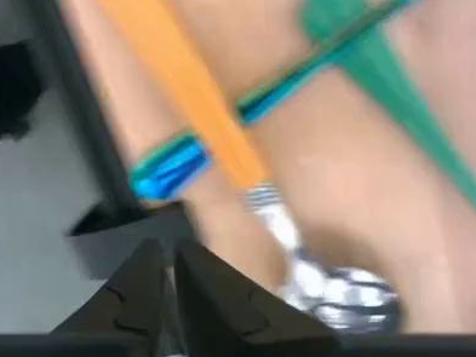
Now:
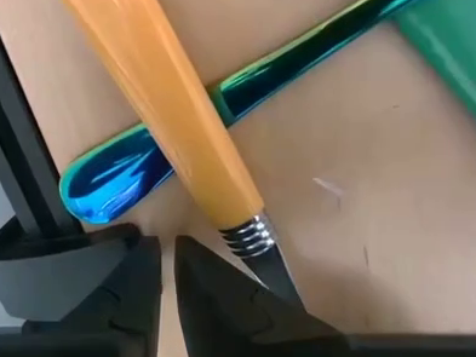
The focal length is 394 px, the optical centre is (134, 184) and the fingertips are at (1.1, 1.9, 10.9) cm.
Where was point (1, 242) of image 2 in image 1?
[87, 220]
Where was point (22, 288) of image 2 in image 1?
[103, 254]
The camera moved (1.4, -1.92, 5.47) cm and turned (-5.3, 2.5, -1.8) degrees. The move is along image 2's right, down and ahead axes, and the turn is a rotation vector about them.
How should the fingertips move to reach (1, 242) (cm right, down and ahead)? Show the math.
Match in image 1: (87, 220)
Lens distortion: small
With the camera's turn undone = (87, 220) rotated by (5.3, -2.5, 1.8) degrees = (69, 182)
Parallax in x = 69 - 1 = 68 px
Pixels from centre = 69 - 134 = -65 px
Depth = (focal length * move right - pixels from centre * move ahead) / parallax = (394 * 1.4 - (-65) * 5.47) / 68 = (551.6 - (-355.55)) / 68 = 907.15 / 68 = 13.3 cm
Right of the camera = (x - centre x) * depth / focal length = (1 - 134) * 13.3 / 394 = -4.5 cm
Down from the camera = (y - centre y) * depth / focal length = (242 - 184) * 13.3 / 394 = 2.0 cm
From the fingertips = (right, down, depth) - fingertips = (-4.5, 2.0, 13.3) - (1.1, 1.9, 10.9) = (-5.6, 0.1, 2.4) cm
Between the fingers? no
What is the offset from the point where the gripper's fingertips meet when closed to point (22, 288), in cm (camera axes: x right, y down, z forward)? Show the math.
Match in image 1: (103, 254)
Lens distortion: small
With the camera's turn undone = (103, 254) rotated by (5.3, -2.5, 1.8) degrees = (84, 216)
Parallax in y = 216 - 288 = -72 px
Pixels from centre = 216 - 184 = 32 px
Depth = (focal length * move down - pixels from centre * move ahead) / parallax = (394 * (-1.92) - 32 * 5.47) / (-72) = (-756.48 - 175.04) / (-72) = -931.52 / (-72) = 12.9 cm
Right of the camera = (x - centre x) * depth / focal length = (22 - 134) * 12.9 / 394 = -3.7 cm
Down from the camera = (y - centre y) * depth / focal length = (288 - 184) * 12.9 / 394 = 3.4 cm
From the fingertips = (right, down, depth) - fingertips = (-3.7, 3.4, 12.9) - (1.1, 1.9, 10.9) = (-4.8, 1.5, 2.0) cm
Between the fingers? no
